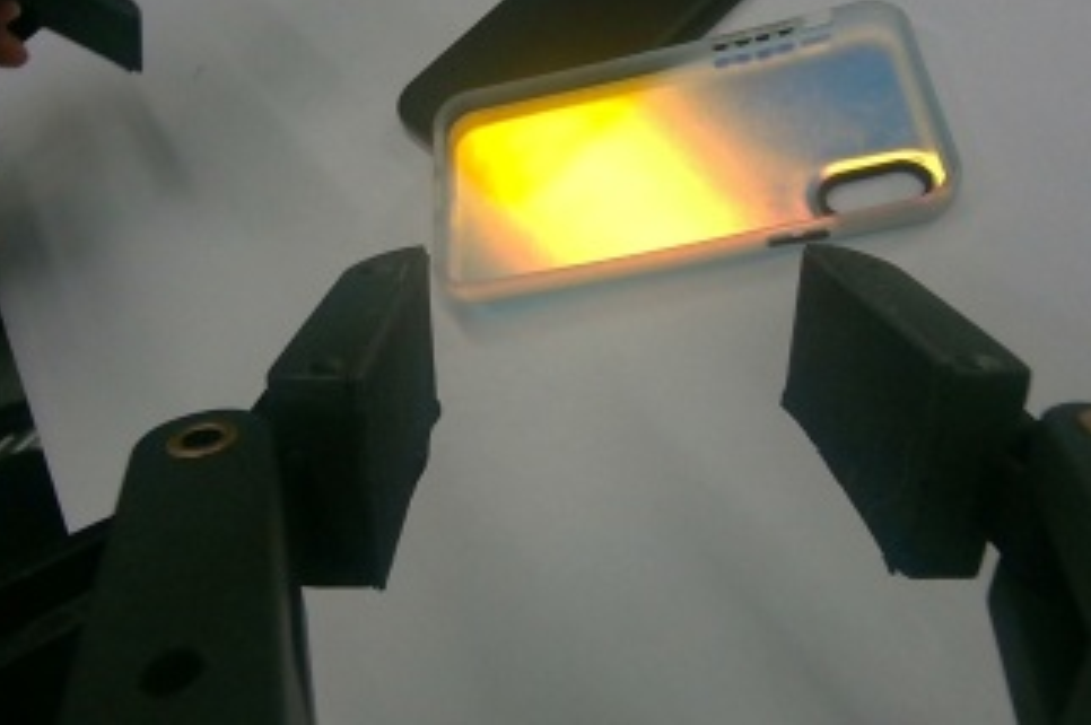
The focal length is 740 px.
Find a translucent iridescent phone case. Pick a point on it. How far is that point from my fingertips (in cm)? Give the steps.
Where the fingertips would meet: pixel (619, 361), depth ≈ 11.2 cm
Translucent iridescent phone case: pixel (753, 140), depth ≈ 22.4 cm
Ahead = object depth - fingertip depth = 22.4 - 11.2 = 11.2 cm
Right of the fingertips ≈ 5.0 cm
Down from the fingertips ≈ -6.0 cm
Straight-line distance = √(ahead² + right² + down²) = √(11.2² + 5.0² + (-6.0)²) = 13.7 cm
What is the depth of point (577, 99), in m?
0.25
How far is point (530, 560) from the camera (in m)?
0.18
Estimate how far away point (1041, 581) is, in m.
0.07
